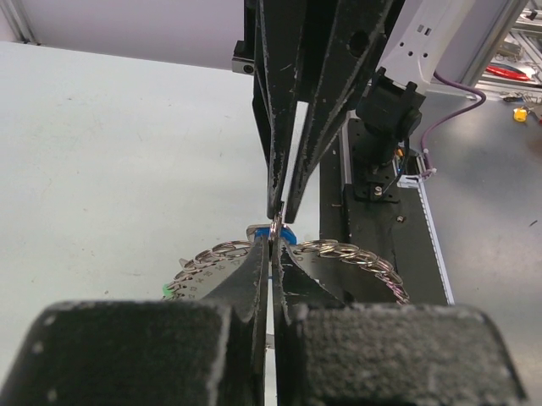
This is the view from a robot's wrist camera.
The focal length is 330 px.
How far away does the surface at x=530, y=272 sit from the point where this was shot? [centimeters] 45.0 cm
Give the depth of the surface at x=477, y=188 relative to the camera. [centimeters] 54.8 cm
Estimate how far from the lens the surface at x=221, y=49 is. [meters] 0.759 m
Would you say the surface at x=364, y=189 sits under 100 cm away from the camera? yes
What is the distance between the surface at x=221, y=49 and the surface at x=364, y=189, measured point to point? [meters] 0.494 m
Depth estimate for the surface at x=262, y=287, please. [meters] 0.089 m
